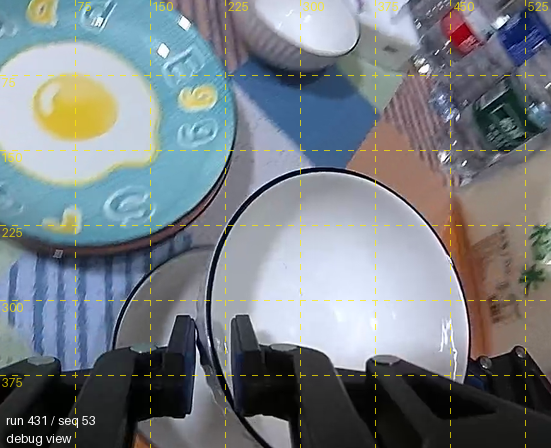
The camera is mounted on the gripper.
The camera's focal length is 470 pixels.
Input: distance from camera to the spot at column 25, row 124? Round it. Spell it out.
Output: Twenty-four centimetres
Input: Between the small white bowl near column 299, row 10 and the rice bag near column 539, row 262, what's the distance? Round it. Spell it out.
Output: Thirty centimetres
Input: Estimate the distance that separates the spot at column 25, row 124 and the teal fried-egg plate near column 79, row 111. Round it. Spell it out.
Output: Three centimetres
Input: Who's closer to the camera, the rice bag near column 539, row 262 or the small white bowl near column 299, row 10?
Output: The rice bag
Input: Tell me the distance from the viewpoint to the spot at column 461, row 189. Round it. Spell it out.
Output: Forty-five centimetres
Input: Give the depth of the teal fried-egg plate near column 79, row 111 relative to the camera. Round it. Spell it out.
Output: Twenty-six centimetres
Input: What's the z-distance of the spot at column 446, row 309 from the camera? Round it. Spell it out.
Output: Nineteen centimetres
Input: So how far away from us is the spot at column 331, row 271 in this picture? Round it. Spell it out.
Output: Twenty centimetres
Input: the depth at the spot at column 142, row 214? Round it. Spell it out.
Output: Twenty-five centimetres
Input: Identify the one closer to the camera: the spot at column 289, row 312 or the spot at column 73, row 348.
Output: The spot at column 289, row 312
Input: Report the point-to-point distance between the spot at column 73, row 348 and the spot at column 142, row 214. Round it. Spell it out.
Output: Nine centimetres
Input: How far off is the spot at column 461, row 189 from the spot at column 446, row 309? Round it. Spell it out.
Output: Twenty-nine centimetres
